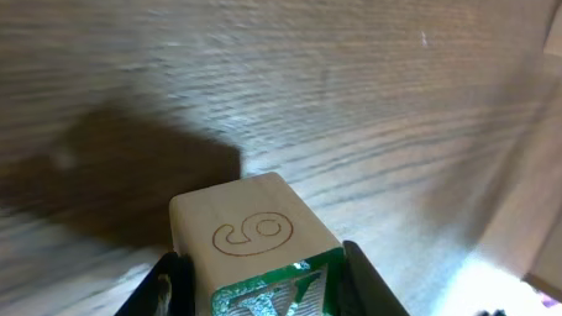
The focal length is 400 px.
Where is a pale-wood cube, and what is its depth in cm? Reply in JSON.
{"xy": [264, 251], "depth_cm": 7.7}
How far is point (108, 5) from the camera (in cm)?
7.0
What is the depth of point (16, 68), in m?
0.065
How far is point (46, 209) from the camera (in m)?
0.077
